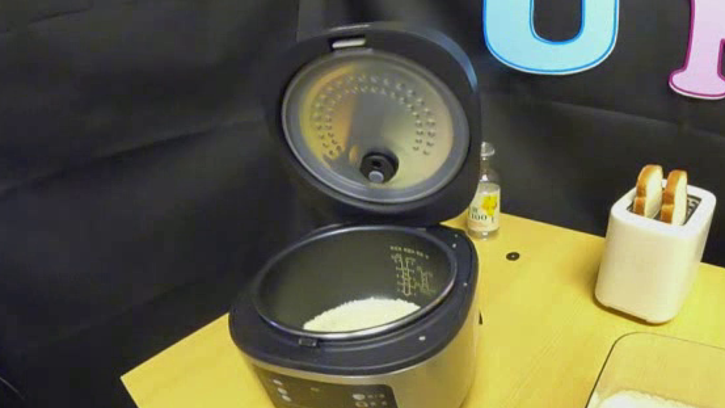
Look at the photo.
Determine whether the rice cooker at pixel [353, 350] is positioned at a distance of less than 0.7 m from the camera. yes
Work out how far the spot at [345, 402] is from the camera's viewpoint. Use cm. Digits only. 30.8
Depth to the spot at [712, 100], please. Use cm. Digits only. 53.9
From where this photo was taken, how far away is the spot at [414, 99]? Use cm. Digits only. 40.4
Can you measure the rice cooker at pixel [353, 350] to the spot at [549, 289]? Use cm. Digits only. 39.6
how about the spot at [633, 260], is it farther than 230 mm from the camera yes
